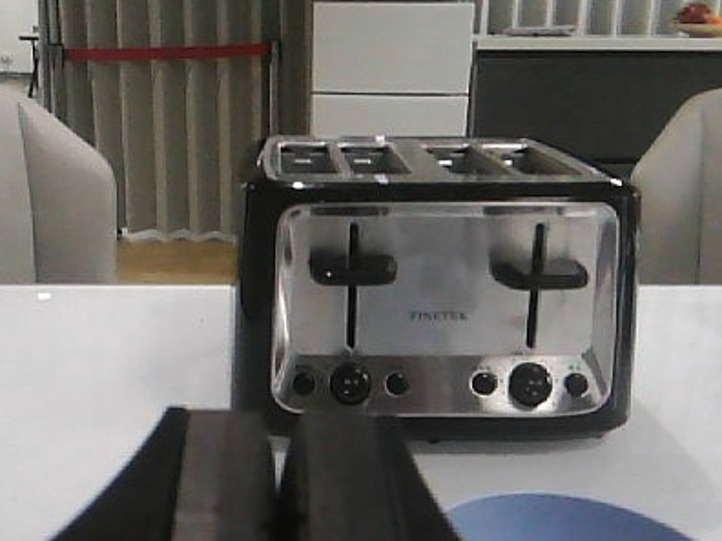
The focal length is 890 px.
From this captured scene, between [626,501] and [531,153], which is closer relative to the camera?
[626,501]

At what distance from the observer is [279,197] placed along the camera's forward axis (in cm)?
54.8

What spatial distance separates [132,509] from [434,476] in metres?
0.488

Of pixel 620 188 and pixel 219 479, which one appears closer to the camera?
pixel 219 479

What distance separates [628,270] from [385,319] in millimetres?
155

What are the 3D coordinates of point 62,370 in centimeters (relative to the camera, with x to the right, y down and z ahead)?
(-23.6, 8.0, 69.3)

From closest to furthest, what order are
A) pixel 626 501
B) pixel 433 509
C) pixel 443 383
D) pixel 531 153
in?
pixel 433 509 < pixel 626 501 < pixel 443 383 < pixel 531 153

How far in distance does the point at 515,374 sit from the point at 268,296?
16.5cm

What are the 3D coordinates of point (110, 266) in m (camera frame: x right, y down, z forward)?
(-0.472, -0.007, 1.650)

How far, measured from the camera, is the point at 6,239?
158.6 cm

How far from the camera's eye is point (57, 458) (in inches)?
21.88

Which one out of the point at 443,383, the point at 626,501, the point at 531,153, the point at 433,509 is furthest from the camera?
the point at 531,153

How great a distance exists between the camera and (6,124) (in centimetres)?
156.5

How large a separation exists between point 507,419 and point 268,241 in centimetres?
19.2

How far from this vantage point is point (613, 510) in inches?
16.84

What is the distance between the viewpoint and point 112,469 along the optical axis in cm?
54.7

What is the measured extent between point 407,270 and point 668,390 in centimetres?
27.2

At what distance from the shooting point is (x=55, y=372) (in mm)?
688

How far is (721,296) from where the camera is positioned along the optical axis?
0.953 meters

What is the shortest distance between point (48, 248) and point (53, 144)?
0.193 meters

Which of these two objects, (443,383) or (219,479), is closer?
(219,479)

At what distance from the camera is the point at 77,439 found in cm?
58.2

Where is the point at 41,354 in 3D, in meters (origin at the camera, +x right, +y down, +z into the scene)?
(-0.266, 0.070, 0.725)
